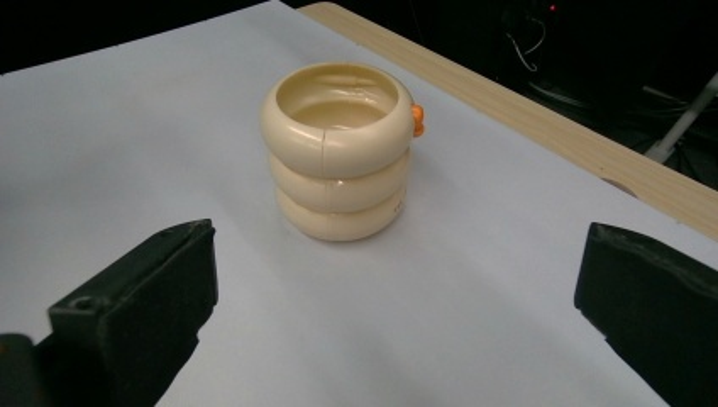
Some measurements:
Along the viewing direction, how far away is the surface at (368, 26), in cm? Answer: 57.5cm
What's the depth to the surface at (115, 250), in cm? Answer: 27.5cm
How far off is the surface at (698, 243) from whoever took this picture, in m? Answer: 0.280m
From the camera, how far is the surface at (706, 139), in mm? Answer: 1418mm
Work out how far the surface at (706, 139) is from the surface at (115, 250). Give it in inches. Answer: 76.1in
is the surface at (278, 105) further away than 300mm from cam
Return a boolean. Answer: false
